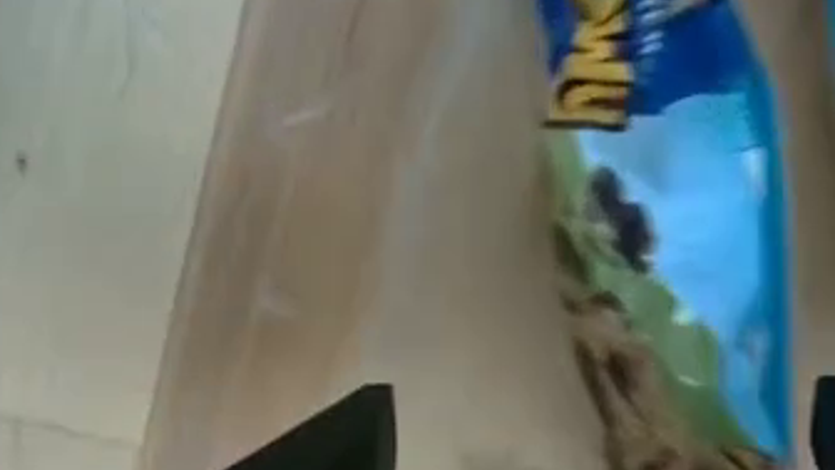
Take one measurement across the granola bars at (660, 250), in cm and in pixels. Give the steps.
Real span ≈ 2.9 cm
Endpoints: (558, 265), (784, 233)
Span in the image = sqrt((784 - 558)^2 + (265 - 233)^2) = 228 px
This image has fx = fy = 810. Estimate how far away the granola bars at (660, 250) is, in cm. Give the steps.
Distance from the camera = focal length * real span / span in the image = 810 * 2.9 / 228 = 10.3 cm
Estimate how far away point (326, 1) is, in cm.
11.4
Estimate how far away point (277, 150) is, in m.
0.117
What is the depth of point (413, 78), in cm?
11.7
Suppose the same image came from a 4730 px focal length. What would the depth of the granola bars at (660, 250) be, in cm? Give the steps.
Distance from the camera = focal length * real span / span in the image = 4730 * 2.9 / 228 = 60.2 cm
